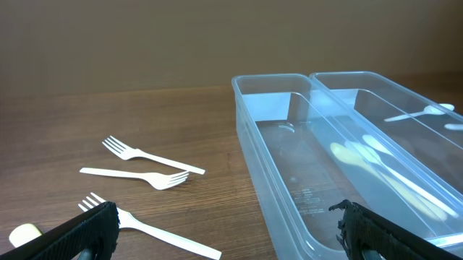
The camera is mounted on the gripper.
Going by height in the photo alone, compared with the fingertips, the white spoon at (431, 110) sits higher.
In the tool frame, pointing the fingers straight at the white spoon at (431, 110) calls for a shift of 27.6 cm to the right and 4.5 cm down.
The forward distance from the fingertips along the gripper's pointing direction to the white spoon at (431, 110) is 23.1 cm.
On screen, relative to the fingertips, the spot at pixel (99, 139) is higher.
